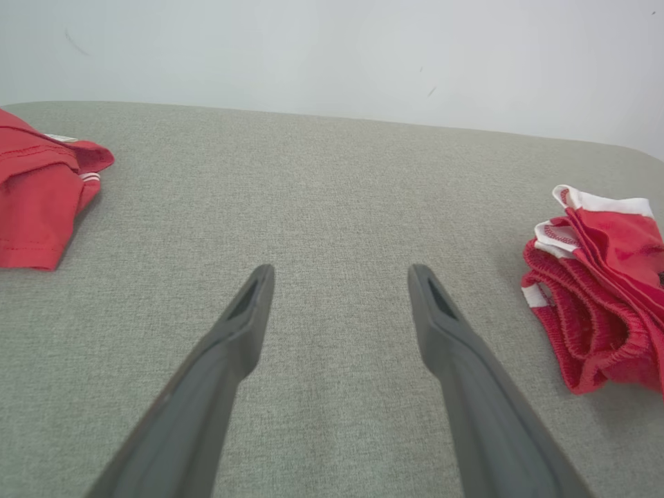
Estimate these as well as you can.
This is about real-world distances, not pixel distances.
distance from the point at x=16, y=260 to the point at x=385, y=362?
About 229 millimetres.
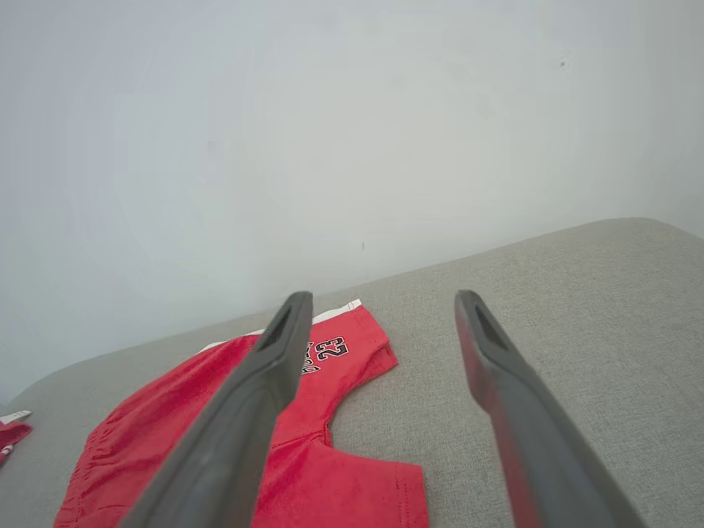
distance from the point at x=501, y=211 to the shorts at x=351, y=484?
About 498 millimetres.
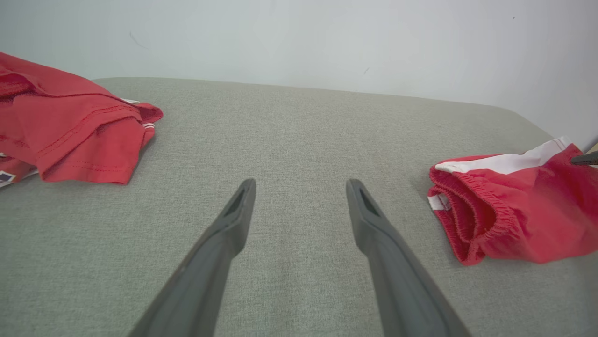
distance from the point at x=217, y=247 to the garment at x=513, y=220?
About 236 millimetres.
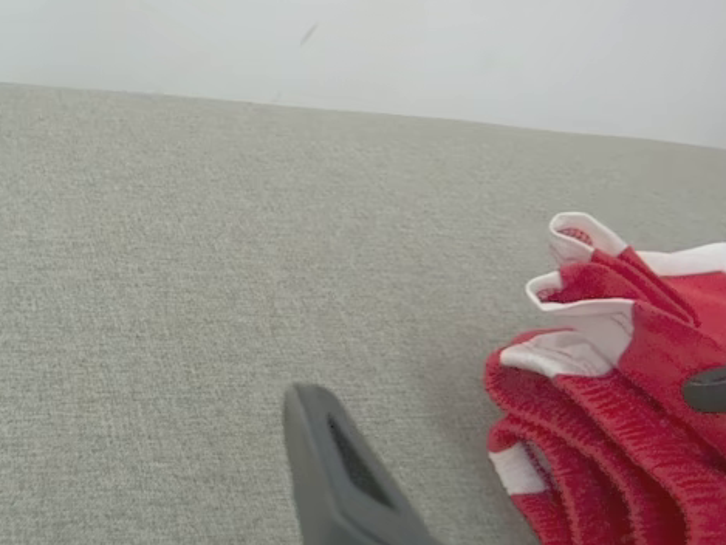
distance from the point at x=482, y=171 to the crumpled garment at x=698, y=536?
About 293 millimetres.
